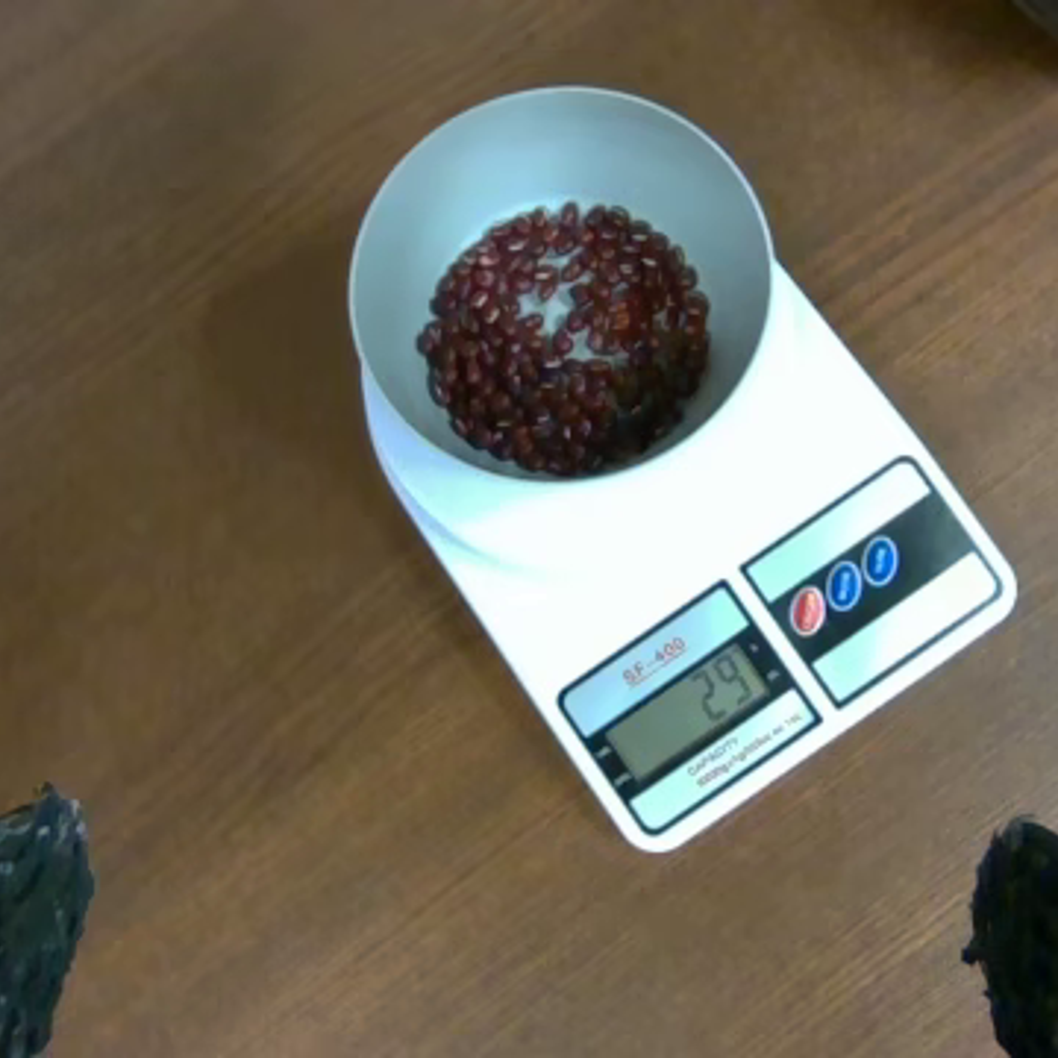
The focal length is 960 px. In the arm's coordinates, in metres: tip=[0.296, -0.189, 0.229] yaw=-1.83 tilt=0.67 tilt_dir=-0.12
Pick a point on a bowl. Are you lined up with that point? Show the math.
Bowl: pixel (562, 286)
Where the gripper would land if lowered vertically: (620, 775)
Gap right in the image ≈ -0.017 m
Gap up in the image ≈ 0.156 m
Image right, in the arm's axes = (cos(yaw), sin(yaw)) = (cos(-1.83), sin(-1.83)) = (-0.256, -0.967)
Image up, in the arm's axes = (-sin(yaw), cos(yaw)) = (0.967, -0.256)
Move = gap right × image right + gap up × image up = -0.017 × (-0.256, -0.967) + 0.156 × (0.967, -0.256) = (0.155, -0.023) m
Target = tip + move = (0.296, -0.189) + (0.155, -0.023) = (0.451, -0.212) m
Distance to move = √(0.155² + (-0.023)²) = 0.157 m
Lined up (within 0.02 m)? 0.157 ≥ 0.02, so no
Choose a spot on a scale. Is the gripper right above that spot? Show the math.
Scale: pixel (695, 636)
Where the gripper would land if lowered vertically: (620, 775)
Gap right in the image ≈ 0.024 m
Gap up in the image ≈ 0.045 m
Image right, in the arm's axes = (cos(yaw), sin(yaw)) = (cos(-1.83), sin(-1.83)) = (-0.256, -0.967)
Image up, in the arm's axes = (-sin(yaw), cos(yaw)) = (0.967, -0.256)
Move = gap right × image right + gap up × image up = 0.024 × (-0.256, -0.967) + 0.045 × (0.967, -0.256) = (0.037, -0.035) m
Target = tip + move = (0.296, -0.189) + (0.037, -0.035) = (0.333, -0.224) m
Distance to move = √(0.037² + (-0.035)²) = 0.051 m
Lined up (within 0.02 m)? 0.051 ≥ 0.02, so no
